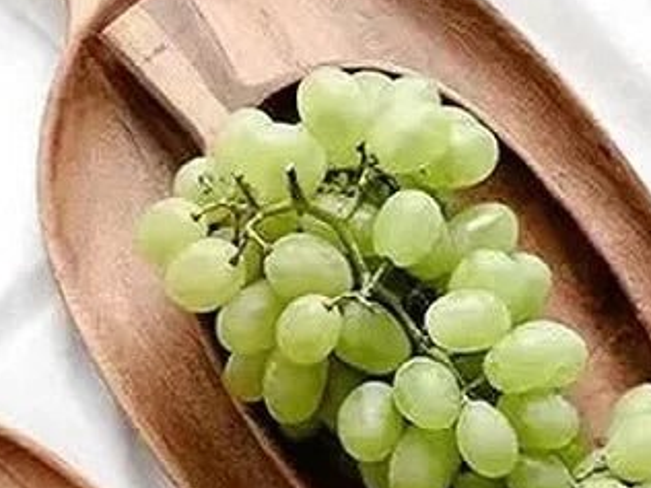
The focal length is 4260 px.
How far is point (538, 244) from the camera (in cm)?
129.9
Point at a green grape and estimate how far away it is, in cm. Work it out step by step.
Location: (536, 357)
Edge pixels: (487, 369), (586, 346)
Span in the image = sqrt((586 - 487)^2 + (369 - 346)^2) = 102 px
Actual span: about 3.0 cm
Distance from the camera = focal length * actual span / span in the image = 4260 * 3.0 / 102 = 125.3 cm
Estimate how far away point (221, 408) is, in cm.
129.8
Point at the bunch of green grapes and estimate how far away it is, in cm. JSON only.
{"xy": [425, 338], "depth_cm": 125.3}
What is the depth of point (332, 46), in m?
1.309
